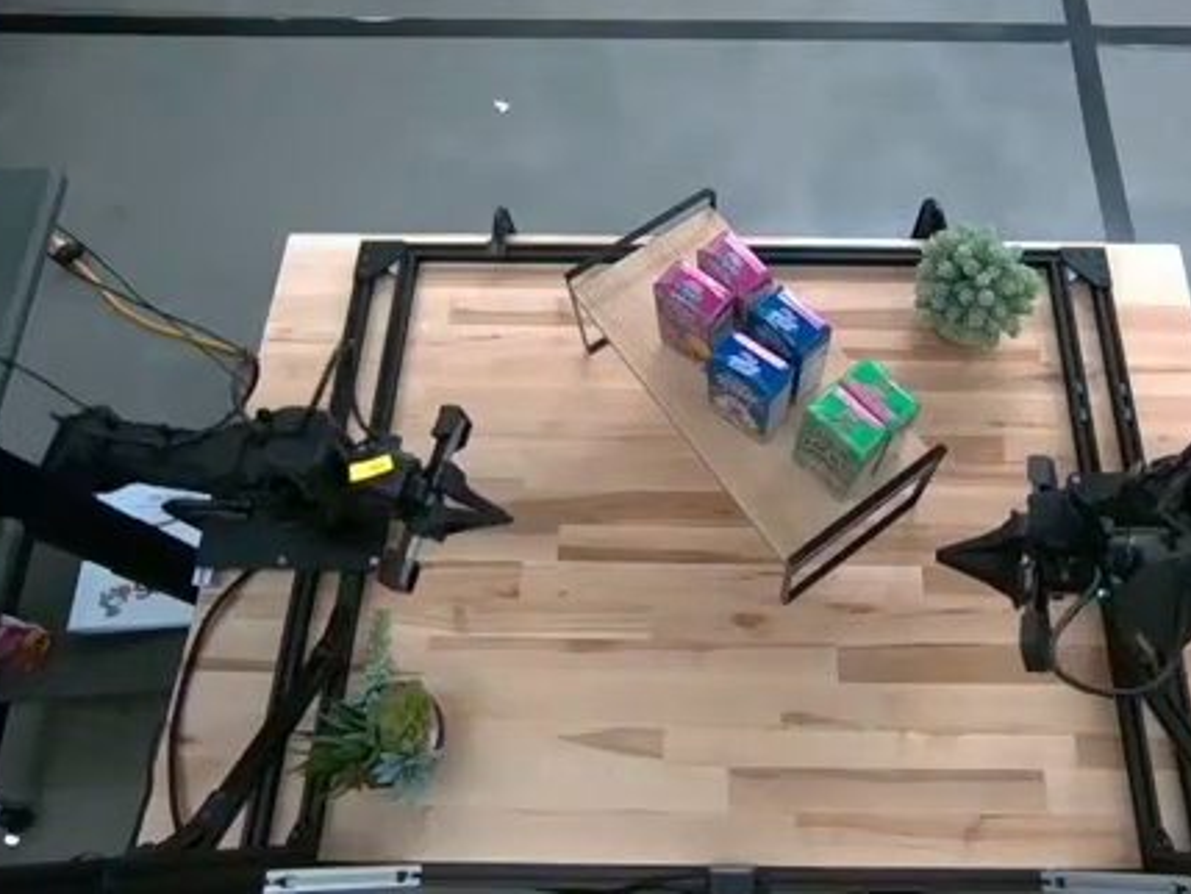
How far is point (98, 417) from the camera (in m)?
0.88
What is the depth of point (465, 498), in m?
0.85
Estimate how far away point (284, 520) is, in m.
0.92
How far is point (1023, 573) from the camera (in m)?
0.73
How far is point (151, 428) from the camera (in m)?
0.87
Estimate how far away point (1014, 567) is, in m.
0.73
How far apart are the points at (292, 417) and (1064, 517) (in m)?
0.65
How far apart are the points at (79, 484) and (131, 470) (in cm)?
5.0
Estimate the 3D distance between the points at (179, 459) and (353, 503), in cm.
18.1
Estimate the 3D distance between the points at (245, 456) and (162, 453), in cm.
9.1
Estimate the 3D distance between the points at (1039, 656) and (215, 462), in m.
0.76
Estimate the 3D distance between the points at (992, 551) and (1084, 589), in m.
0.08
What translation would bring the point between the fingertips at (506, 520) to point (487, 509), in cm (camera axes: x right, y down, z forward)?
-1.7, -1.1, -0.5
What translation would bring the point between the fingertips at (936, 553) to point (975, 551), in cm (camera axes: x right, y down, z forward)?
3.0, -0.5, -1.5
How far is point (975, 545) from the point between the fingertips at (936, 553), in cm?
3.7
